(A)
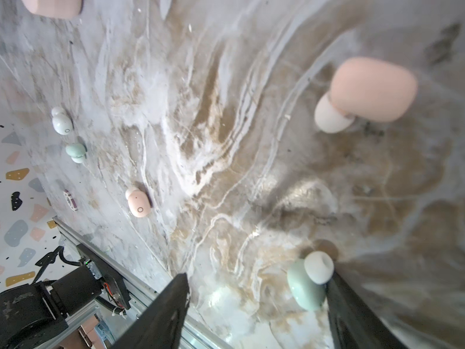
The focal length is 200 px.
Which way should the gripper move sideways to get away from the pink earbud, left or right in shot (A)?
left
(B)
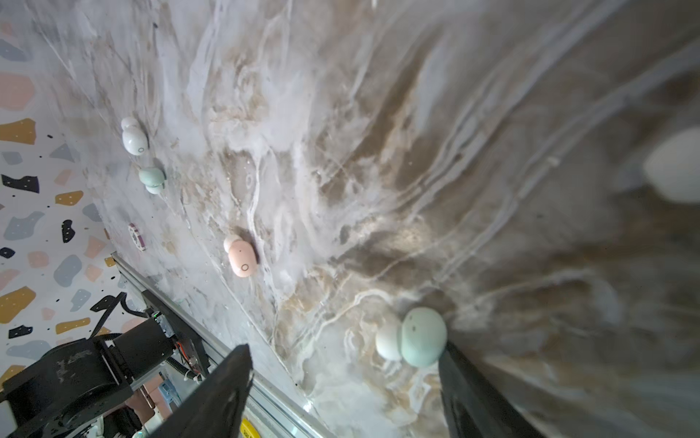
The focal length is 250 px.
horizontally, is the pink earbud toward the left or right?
left
